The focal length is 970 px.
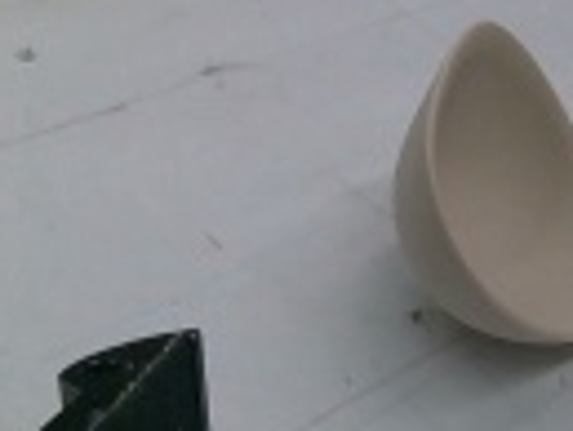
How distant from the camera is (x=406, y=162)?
21.5 centimetres

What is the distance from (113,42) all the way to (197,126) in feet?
0.17

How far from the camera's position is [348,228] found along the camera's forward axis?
0.27 m

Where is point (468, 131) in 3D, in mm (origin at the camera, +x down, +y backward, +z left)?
(-21, -240, -45)

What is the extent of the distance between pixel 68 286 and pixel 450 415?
3.83 inches

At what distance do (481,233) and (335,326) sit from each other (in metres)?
0.04

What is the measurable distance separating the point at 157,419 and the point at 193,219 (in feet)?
0.59

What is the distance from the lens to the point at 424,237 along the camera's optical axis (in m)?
0.20

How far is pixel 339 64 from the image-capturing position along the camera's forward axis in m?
0.33

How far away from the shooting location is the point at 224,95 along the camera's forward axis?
0.31 meters

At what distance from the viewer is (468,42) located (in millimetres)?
233

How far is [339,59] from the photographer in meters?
0.33

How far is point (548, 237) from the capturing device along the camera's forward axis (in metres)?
0.25

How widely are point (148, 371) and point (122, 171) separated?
197mm

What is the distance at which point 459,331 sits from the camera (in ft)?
0.78

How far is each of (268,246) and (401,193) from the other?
0.05 meters

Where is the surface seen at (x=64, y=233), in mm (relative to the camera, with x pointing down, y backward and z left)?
(5, -262, 54)

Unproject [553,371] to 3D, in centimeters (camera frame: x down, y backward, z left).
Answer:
(3.7, -22.7, -6.5)
